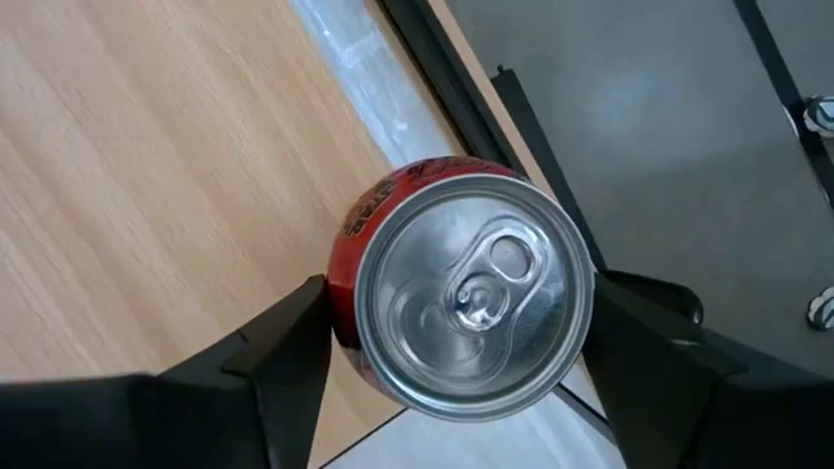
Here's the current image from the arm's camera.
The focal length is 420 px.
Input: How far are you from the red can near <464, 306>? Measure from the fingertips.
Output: Approx. 0.5 in
